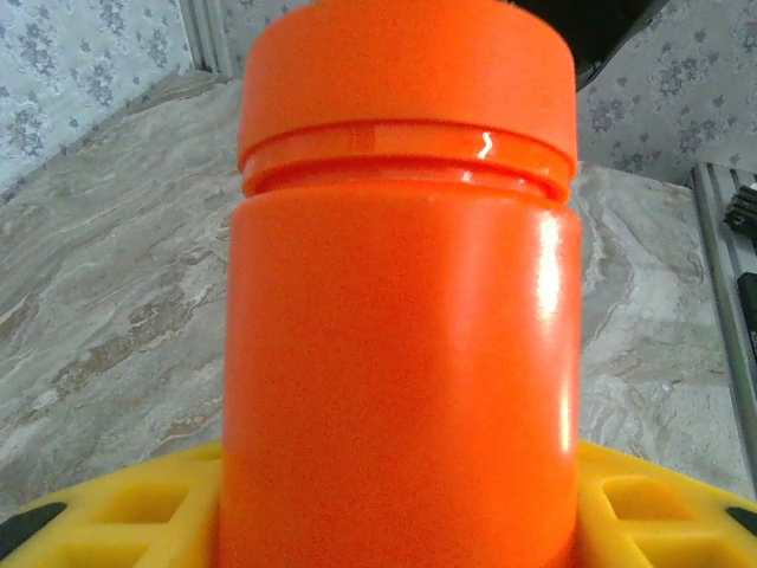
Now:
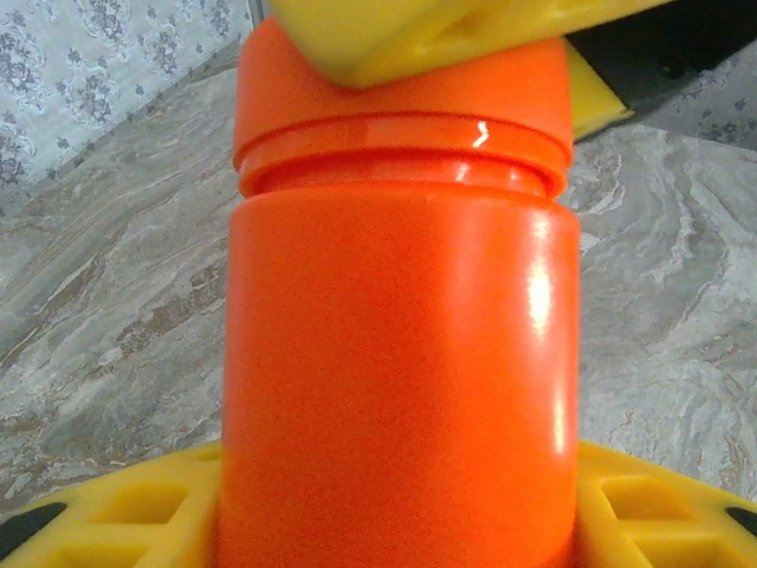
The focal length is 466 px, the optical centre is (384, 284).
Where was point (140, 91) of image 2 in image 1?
[74, 124]
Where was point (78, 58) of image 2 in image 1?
[7, 94]
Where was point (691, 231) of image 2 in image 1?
[602, 255]
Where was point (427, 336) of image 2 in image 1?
moved
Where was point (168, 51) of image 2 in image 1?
[103, 84]
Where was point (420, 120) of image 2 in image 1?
moved
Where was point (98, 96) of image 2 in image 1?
[29, 130]
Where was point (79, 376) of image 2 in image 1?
[12, 422]
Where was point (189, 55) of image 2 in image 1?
[126, 86]
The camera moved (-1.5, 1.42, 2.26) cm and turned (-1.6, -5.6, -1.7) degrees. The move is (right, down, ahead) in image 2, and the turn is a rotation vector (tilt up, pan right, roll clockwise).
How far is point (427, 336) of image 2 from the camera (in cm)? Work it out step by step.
Match in image 1: it moved, so can't triangulate
Estimated depth ≈ 5.1 cm
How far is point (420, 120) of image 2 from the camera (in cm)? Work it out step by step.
Match in image 1: it moved, so can't triangulate
Estimated depth ≈ 5.2 cm
